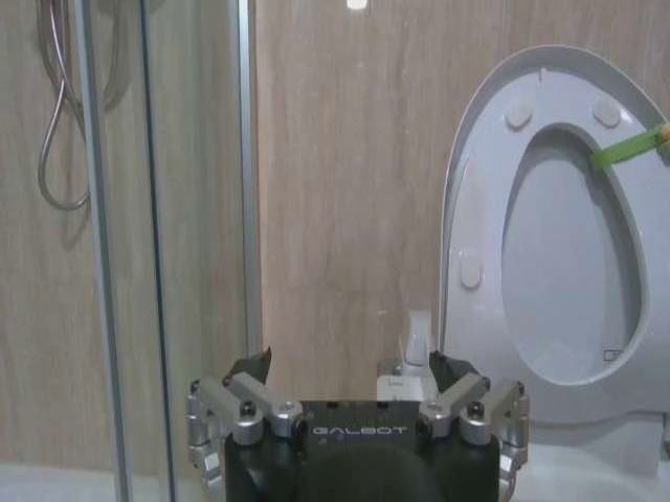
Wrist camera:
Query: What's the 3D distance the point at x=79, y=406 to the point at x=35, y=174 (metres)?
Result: 0.498 m.
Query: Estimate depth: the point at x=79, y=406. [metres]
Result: 0.963 m.
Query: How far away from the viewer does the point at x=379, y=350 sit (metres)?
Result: 0.899 m.
